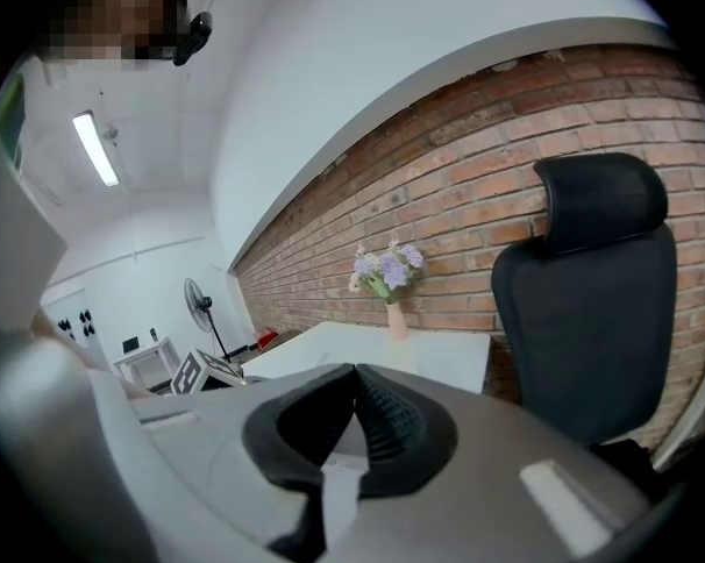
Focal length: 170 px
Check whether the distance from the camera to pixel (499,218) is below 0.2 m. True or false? False
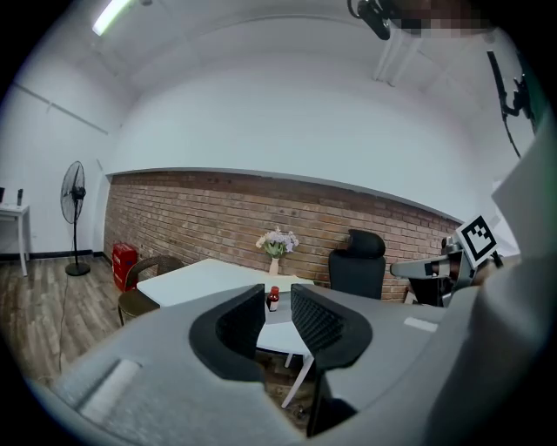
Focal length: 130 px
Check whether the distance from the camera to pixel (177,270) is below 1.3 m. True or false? True
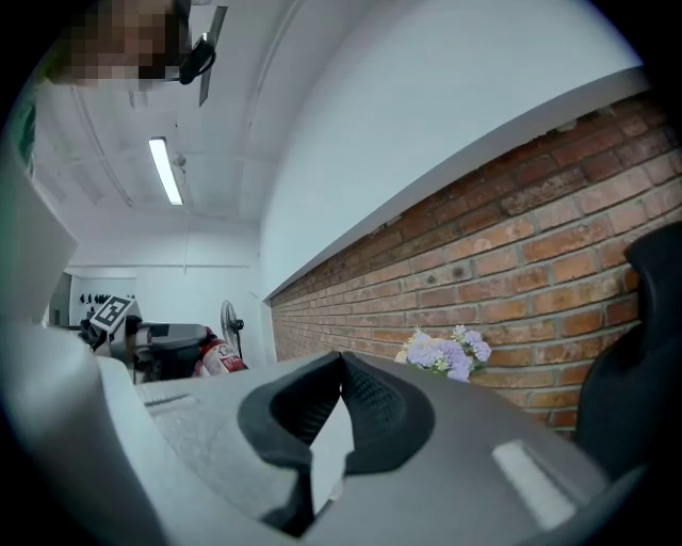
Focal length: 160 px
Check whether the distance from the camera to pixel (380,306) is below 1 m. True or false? True
